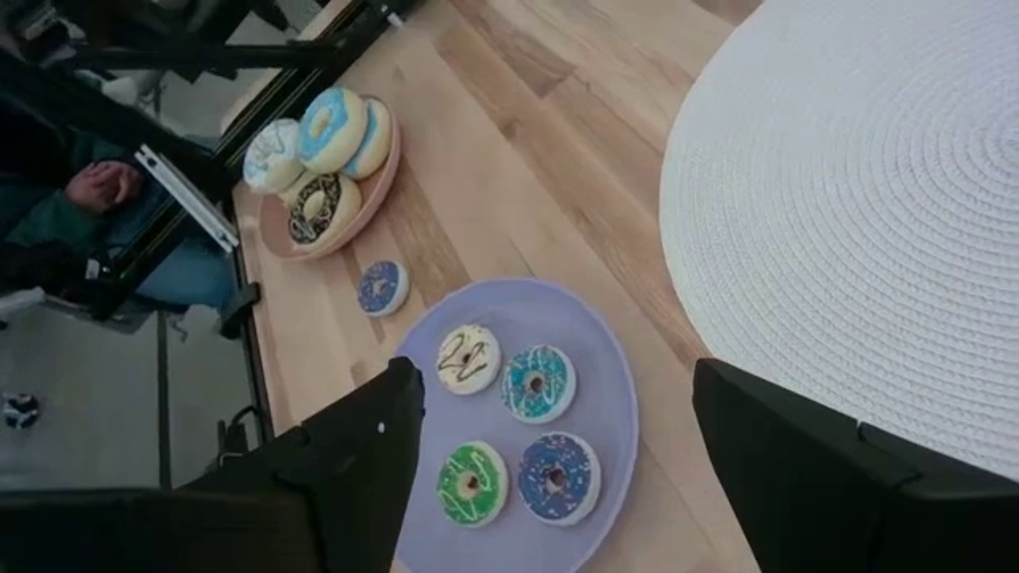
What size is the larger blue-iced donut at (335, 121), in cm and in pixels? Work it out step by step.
True size ≈ 8.1 cm
Opposite edges: (312, 169), (351, 90)
Size in pixels = √((351 - 312)² + (169 - 90)²) = 88 px
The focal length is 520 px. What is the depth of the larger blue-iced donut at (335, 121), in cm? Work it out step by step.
Distance from the camera = focal length × true size / size in pixels = 520 × 8.1 / 88 = 47.9 cm
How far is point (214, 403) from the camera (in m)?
0.517
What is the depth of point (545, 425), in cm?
31.6
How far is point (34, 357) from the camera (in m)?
2.873
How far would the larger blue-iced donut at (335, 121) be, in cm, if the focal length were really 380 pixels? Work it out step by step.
Distance from the camera = focal length × true size / size in pixels = 380 × 8.1 / 88 = 35.0 cm
